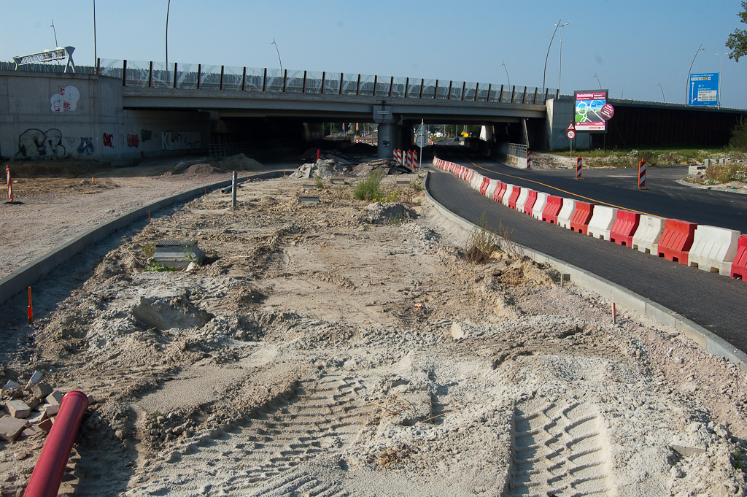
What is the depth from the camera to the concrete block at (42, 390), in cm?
518.6
